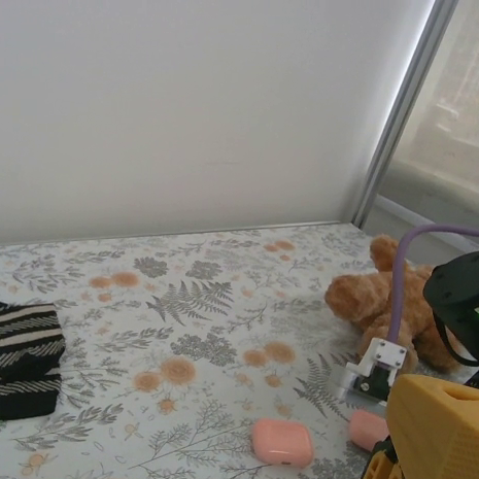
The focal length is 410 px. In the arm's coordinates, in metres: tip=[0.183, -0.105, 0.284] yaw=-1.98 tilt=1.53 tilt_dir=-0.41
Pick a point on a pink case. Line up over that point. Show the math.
Pink case: at (281, 441)
Spot straight below the gripper: below the image
Offset right in the image ≈ 0.134 m
Offset up in the image ≈ 0.196 m
Image right, in the arm's axes = (cos(yaw), sin(yaw)) = (cos(-1.98), sin(-1.98)) = (-0.398, -0.917)
Image up, in the arm's axes = (-sin(yaw), cos(yaw)) = (0.917, -0.398)
Move = offset right * image right + offset up * image up = 0.134 * (-0.398, -0.917) + 0.196 * (0.917, -0.398) = (0.126, -0.201) m
New position = tip + move = (0.183, -0.105) + (0.126, -0.201) = (0.309, -0.306) m
Distance to move = sqrt(0.126^2 + (-0.201)^2) = 0.237 m
Lined up before moving (within 0.02 m)? 0.237 >= 0.02, so no
